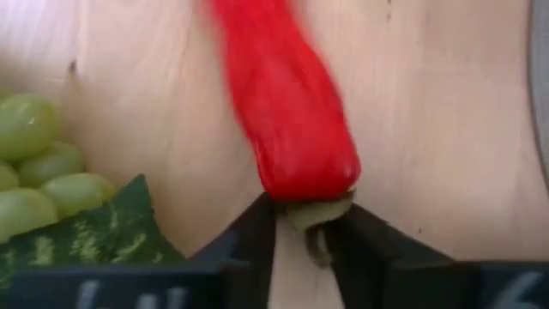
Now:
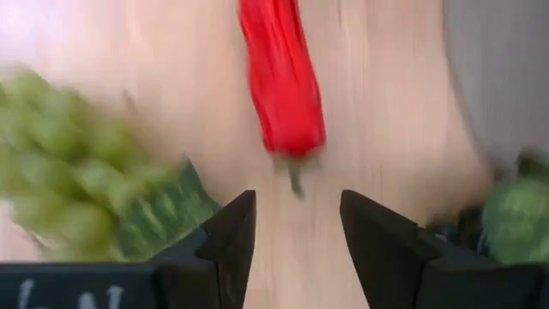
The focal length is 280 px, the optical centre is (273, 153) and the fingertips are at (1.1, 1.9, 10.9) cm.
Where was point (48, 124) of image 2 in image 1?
out of view
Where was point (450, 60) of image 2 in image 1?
[531, 91]
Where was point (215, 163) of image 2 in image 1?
[184, 189]
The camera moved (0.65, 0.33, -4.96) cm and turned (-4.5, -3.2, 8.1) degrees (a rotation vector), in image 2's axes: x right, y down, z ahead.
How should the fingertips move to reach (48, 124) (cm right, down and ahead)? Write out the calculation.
In image 1: out of view, so can't triangulate
Depth by eye ≈ 12.1 cm
Right of the camera ≈ -9.9 cm
Down from the camera ≈ -1.3 cm
Offset = (right, down, depth) − fingertips = (-9.9, -1.3, 12.1) − (1.1, 1.9, 10.9) = (-11.0, -3.2, 1.2) cm
Between the fingers? no
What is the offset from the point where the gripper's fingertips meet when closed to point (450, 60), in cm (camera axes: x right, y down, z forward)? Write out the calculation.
In image 1: (531, 91)
Lens distortion: small
Corrected for the turn = (531, 91) rotated by (4.5, 3.2, -8.1) degrees = (555, 23)
Shift in x = 555 − 450 = 105 px
Pixels from centre = 555 − 273 = 282 px
Depth = (focal length × move right − pixels from centre × move ahead) ÷ shift = (280 × 0.65 − 282 × (-4.96)) ÷ 105 = (182 − (-1398.72)) ÷ 105 = 1580.72 ÷ 105 = 15.1 cm
Right of the camera ≈ 9.7 cm
Down from the camera ≈ -5.1 cm
Offset = (right, down, depth) − fingertips = (9.7, -5.1, 15.1) − (1.1, 1.9, 10.9) = (8.6, -7.0, 4.2) cm
Between the fingers? no
